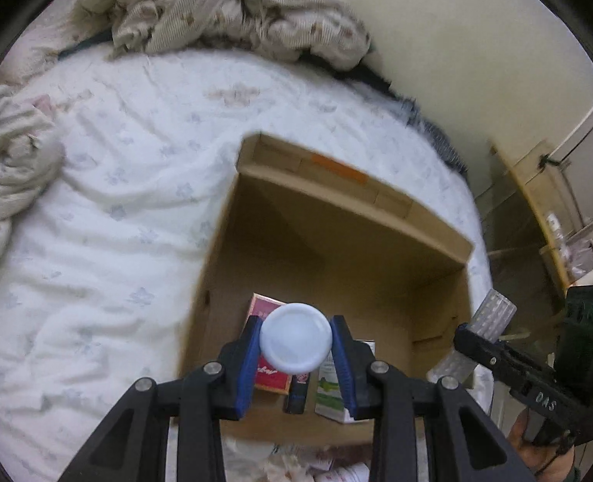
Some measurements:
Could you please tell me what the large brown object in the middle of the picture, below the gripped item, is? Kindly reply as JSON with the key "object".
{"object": "open cardboard box"}
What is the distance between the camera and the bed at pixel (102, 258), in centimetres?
It's 19.0 centimetres away.
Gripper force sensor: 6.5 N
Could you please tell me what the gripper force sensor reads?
6.5 N
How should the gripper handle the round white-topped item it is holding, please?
Grip gently and keep upright
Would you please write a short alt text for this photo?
A robot gripper holds a round white-topped item above an open box on a bed.
